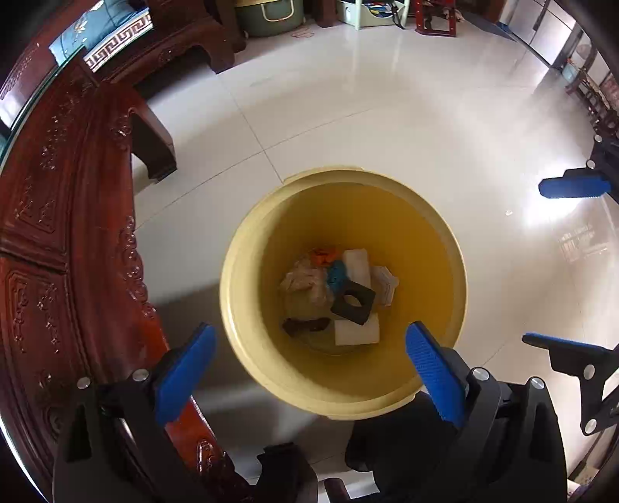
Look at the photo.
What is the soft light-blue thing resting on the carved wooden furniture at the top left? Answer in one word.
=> Cushion
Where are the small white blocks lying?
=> They are at the bottom of the yellow bin.
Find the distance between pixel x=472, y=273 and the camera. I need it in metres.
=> 0.496 metres
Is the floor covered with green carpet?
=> No, it's pale, shiny tile.
